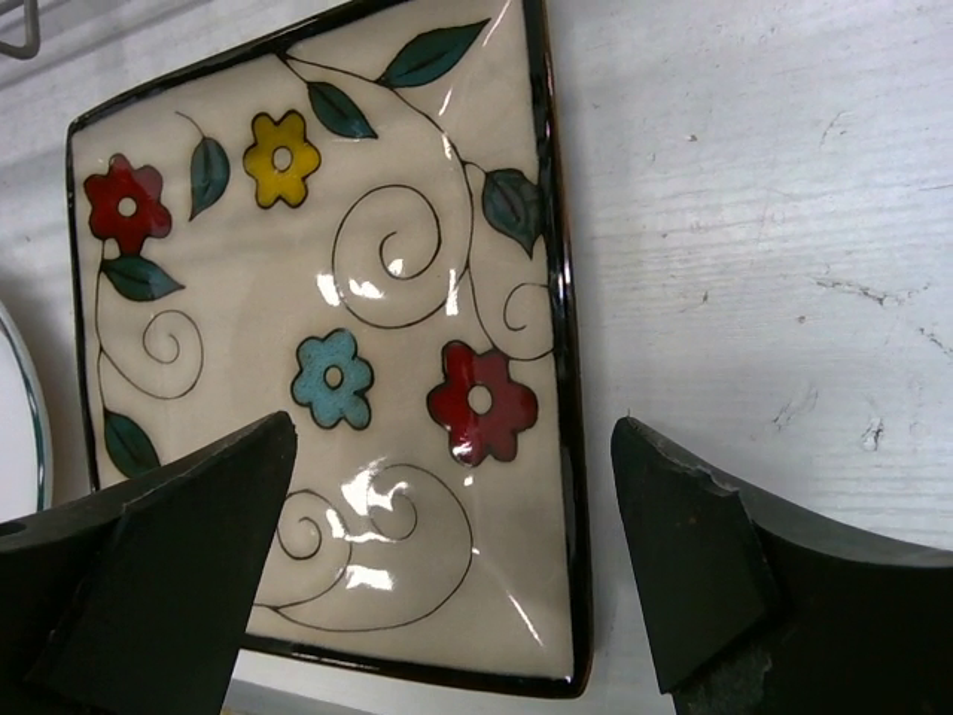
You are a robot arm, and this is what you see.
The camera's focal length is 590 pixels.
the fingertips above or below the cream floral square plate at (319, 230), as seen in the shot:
below
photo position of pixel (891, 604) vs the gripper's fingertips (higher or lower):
lower
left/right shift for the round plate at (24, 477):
22.1 cm left
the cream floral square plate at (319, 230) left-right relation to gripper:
left
